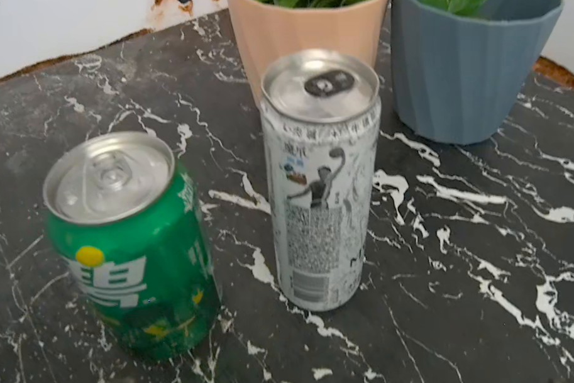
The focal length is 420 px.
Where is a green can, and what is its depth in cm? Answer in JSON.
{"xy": [127, 227], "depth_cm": 17.8}
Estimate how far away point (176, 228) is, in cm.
19.2
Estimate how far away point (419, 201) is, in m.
0.34
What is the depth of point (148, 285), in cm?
19.6
